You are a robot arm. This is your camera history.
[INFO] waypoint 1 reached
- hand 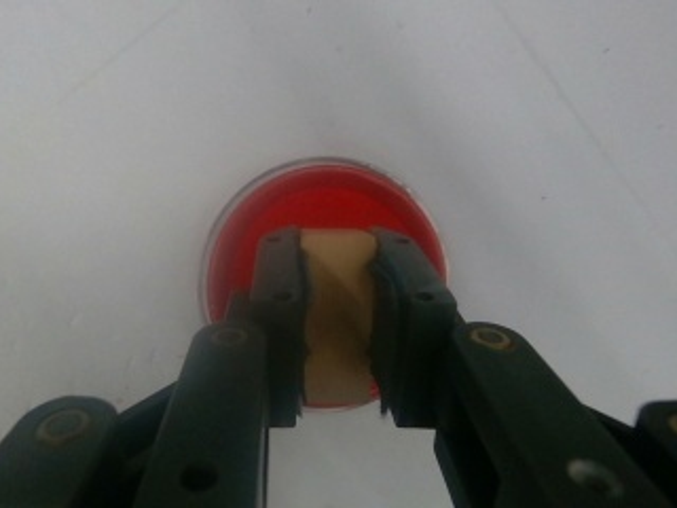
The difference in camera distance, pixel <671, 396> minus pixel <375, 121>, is thirty-seven millimetres.
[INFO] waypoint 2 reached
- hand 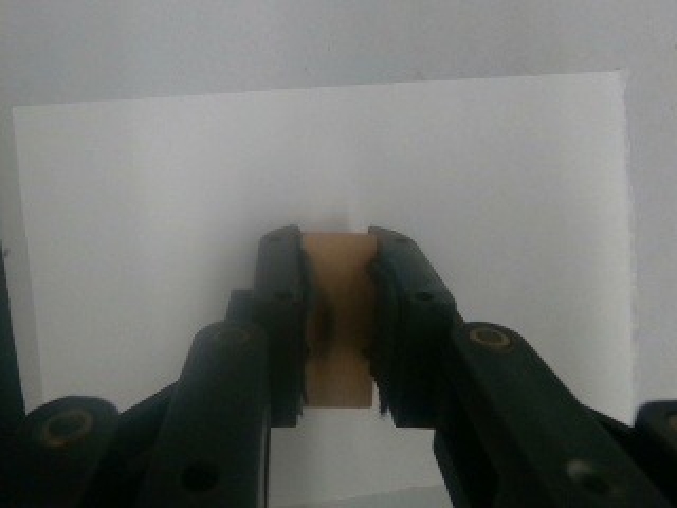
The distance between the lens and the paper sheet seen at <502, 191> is one hundred nineteen millimetres.
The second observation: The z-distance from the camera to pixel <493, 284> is one hundred twenty millimetres.
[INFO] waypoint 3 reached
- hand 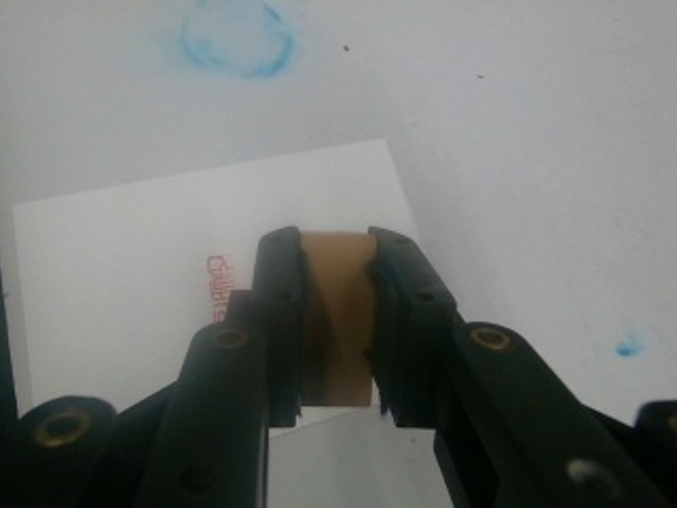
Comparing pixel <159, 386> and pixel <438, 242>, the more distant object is pixel <438, 242>.
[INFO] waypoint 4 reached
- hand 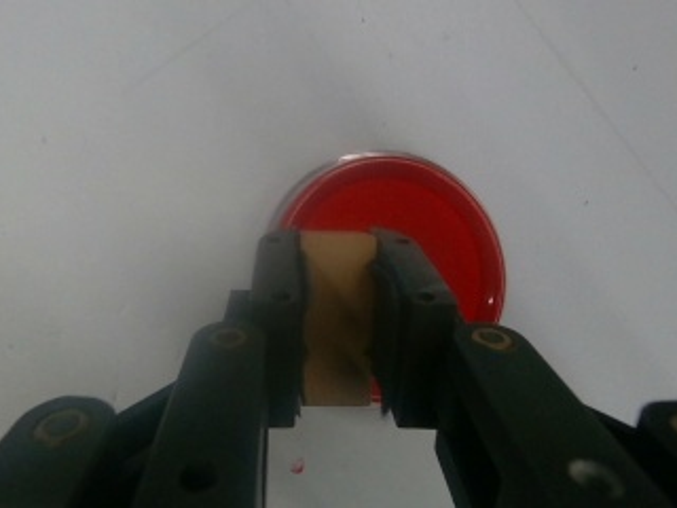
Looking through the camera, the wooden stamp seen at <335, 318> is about one hundred one millimetres away.
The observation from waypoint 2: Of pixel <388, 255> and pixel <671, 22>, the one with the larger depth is pixel <671, 22>.
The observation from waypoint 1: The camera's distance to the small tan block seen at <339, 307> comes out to one hundred one millimetres.
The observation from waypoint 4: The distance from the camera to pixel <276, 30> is one hundred fifty-four millimetres.
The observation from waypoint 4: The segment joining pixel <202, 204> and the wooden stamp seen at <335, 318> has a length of sixty-eight millimetres.
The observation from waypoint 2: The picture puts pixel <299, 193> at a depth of one hundred twelve millimetres.
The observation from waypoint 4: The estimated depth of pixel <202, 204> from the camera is one hundred forty-four millimetres.
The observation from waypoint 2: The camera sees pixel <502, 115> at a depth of one hundred eighteen millimetres.
